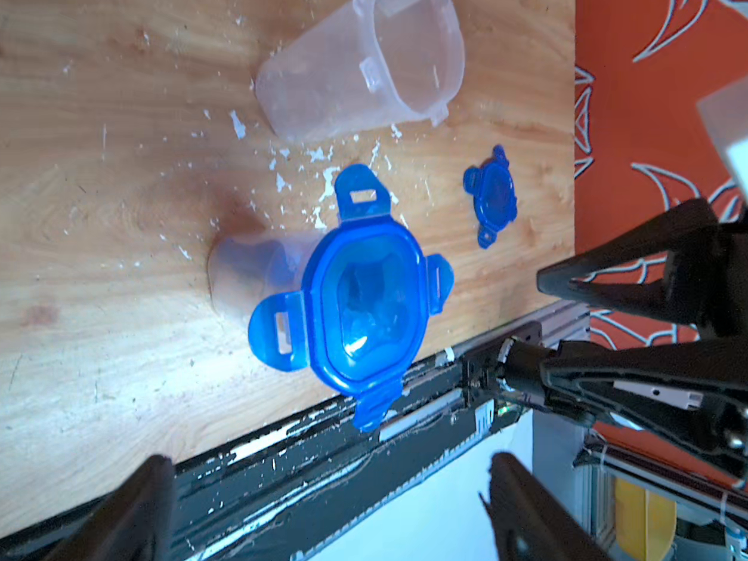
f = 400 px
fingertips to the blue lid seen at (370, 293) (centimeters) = 11
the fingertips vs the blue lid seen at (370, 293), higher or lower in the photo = lower
